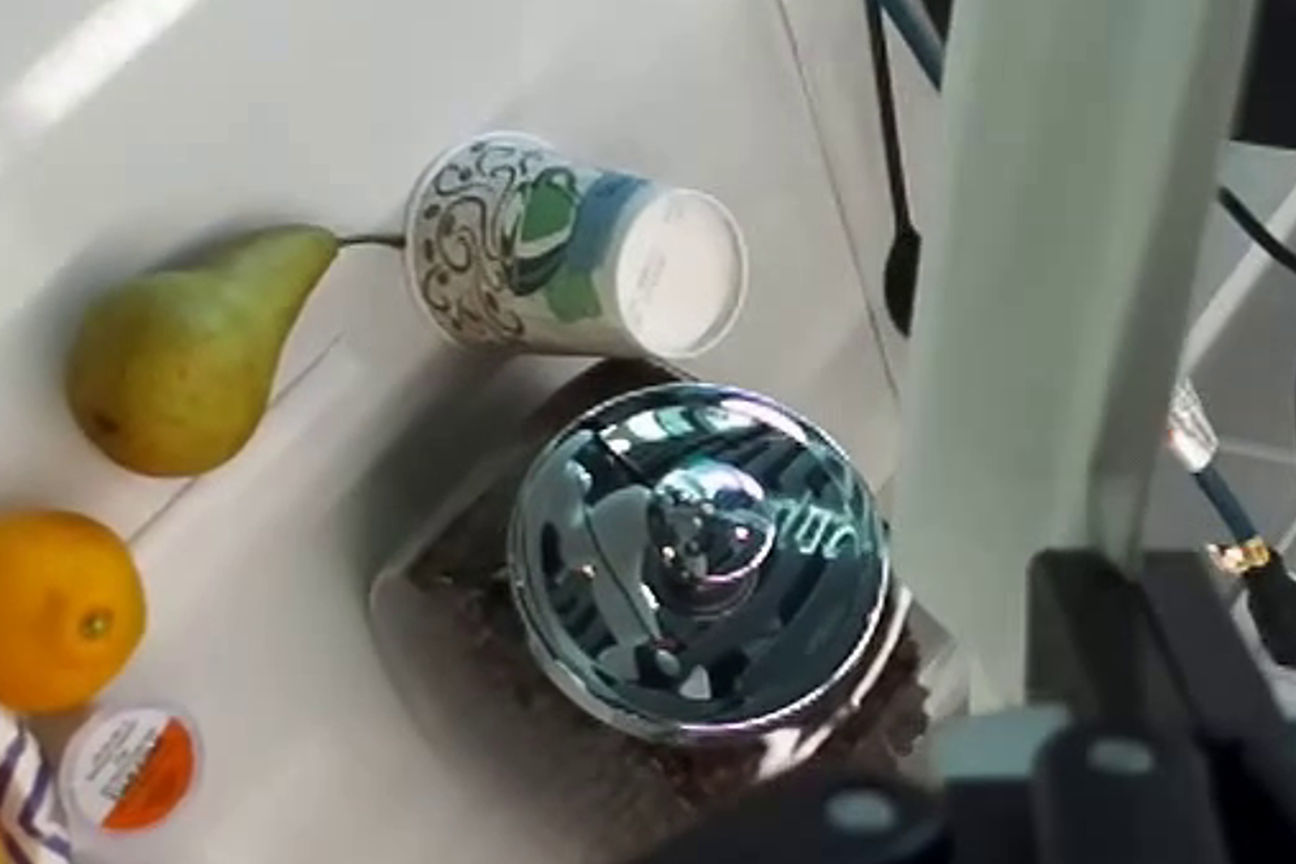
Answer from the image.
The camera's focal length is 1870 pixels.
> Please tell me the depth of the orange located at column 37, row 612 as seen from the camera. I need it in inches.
Looks like 23.2 inches.
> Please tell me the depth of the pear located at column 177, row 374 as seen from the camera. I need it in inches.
Looks like 23.7 inches.
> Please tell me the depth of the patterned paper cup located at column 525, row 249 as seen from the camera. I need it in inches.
Looks like 26.5 inches.
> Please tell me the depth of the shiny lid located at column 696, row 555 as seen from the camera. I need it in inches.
Looks like 24.5 inches.
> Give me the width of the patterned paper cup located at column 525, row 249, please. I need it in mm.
69 millimetres or so.
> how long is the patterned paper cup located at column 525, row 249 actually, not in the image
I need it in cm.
I'd guess 13.4 centimetres.
